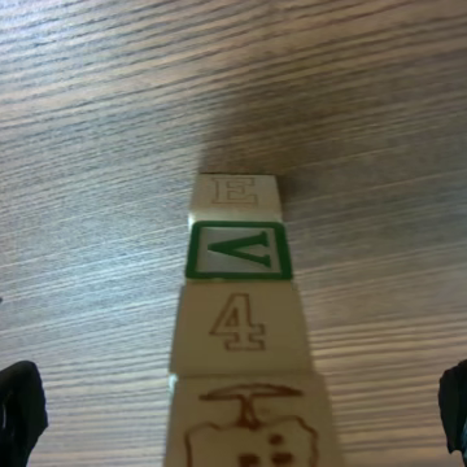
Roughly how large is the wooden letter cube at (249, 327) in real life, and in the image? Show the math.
Actual size ≈ 3.0 cm
Endpoints: (175, 330), (305, 325)
Size in pixels = √((305 − 175)² + (330 − 325)²) = 130 px
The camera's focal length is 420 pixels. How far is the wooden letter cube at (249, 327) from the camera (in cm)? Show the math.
Distance from the camera = focal length × actual size ÷ size in pixels = 420 × 3.0 ÷ 130 = 9.7 cm
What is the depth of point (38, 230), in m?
0.173
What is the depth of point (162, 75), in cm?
14.0
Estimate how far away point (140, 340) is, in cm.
20.9
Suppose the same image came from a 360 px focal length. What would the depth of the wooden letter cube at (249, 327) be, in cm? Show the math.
Distance from the camera = focal length × actual size ÷ size in pixels = 360 × 3.0 ÷ 130 = 8.3 cm
